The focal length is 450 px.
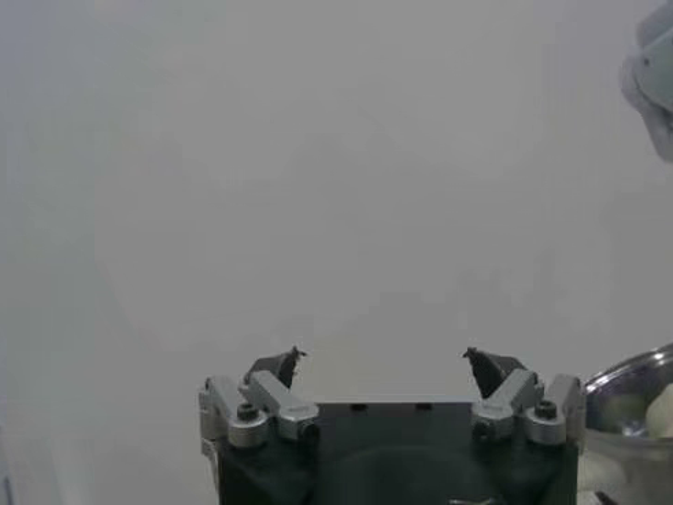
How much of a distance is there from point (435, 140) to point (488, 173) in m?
0.09

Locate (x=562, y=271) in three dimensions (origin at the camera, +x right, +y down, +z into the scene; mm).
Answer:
(342, 28, 662)

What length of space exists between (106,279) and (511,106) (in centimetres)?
65.5

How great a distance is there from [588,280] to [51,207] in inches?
31.98

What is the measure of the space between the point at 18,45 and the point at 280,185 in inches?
17.45

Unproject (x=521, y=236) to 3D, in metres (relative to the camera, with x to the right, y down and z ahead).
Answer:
(0.279, -0.024, 0.665)

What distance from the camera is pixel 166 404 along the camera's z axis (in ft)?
2.20

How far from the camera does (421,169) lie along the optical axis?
2.176ft

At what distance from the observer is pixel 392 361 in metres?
0.66

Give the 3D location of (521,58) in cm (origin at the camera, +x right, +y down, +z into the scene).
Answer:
(27.8, -29.1, 65.9)

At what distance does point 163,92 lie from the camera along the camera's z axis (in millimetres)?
680

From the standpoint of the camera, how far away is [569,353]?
2.127 ft

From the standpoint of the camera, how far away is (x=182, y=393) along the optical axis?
0.67 metres

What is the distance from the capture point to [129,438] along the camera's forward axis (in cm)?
67.2

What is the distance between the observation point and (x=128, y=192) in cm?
68.2

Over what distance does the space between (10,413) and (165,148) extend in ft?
1.48

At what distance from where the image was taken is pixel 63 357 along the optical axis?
2.240 feet

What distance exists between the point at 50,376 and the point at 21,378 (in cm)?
4.3
